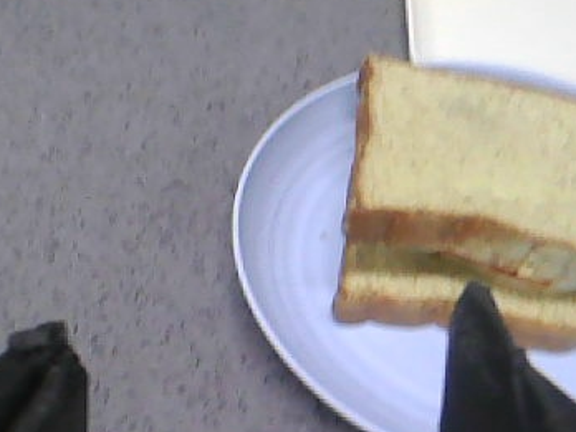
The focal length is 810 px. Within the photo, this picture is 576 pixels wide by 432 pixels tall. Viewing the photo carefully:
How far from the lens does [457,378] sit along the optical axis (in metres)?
0.11

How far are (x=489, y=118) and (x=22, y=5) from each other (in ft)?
0.94

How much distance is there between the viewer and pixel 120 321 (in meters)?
0.34

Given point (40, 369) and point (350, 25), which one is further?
point (350, 25)

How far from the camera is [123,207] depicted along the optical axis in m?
0.38

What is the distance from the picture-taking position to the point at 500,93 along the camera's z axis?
0.36 metres

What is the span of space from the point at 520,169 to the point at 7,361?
0.867ft

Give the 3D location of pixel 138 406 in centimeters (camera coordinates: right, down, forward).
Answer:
(-5.8, 7.3, 31.4)

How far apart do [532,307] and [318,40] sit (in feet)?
0.70

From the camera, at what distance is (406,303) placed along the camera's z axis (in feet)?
1.07

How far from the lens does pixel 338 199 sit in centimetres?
37.9

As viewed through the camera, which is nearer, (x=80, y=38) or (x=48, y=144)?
(x=48, y=144)

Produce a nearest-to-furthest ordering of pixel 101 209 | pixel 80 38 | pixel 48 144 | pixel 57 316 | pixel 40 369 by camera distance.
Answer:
1. pixel 40 369
2. pixel 57 316
3. pixel 101 209
4. pixel 48 144
5. pixel 80 38

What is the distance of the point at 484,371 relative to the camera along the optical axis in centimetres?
10.5

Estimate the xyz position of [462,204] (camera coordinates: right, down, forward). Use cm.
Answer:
(6.5, -0.4, 30.4)

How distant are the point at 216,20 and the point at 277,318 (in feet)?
0.73

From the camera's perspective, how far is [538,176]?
0.33 m

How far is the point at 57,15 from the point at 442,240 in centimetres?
28.2

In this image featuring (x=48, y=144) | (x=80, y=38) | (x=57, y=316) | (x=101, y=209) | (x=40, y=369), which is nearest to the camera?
(x=40, y=369)

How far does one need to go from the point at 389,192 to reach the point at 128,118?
17.2 cm

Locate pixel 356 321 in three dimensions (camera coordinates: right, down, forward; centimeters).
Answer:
(2.8, 4.3, 33.4)

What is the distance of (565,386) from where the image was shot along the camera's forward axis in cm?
32.7

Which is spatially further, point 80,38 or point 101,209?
point 80,38
